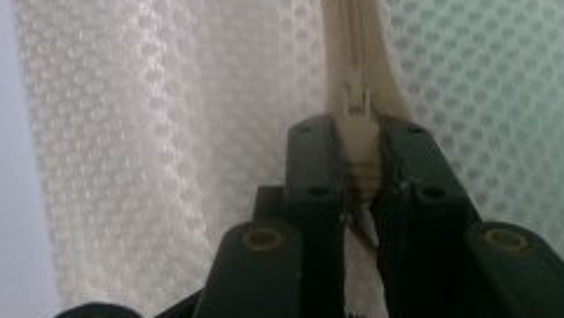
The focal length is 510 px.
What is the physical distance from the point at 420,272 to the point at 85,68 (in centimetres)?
9.0

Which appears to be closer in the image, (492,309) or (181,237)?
(492,309)

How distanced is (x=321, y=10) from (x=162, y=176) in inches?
2.05

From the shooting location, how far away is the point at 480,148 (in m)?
0.122

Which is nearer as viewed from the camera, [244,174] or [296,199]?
[296,199]

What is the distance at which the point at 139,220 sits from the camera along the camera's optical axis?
0.119m

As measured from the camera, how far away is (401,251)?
7.6cm

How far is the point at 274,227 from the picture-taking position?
0.241 ft

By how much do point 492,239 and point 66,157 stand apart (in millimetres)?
95

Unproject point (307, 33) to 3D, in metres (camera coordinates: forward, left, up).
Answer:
(0.105, -0.005, 0.026)

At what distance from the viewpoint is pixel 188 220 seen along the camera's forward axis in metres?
0.118

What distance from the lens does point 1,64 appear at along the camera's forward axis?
4.78 inches

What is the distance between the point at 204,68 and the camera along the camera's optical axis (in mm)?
120

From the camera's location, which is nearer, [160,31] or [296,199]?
[296,199]

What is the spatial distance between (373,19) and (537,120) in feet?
0.172

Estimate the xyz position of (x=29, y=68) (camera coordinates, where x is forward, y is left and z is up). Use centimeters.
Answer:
(12.1, 6.0, 2.1)

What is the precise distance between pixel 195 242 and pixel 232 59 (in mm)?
44

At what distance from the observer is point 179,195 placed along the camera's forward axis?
11.8 centimetres

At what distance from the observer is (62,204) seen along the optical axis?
121 millimetres

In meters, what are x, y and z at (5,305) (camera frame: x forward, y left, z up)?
(0.118, 0.062, -0.033)

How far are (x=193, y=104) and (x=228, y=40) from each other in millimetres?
18
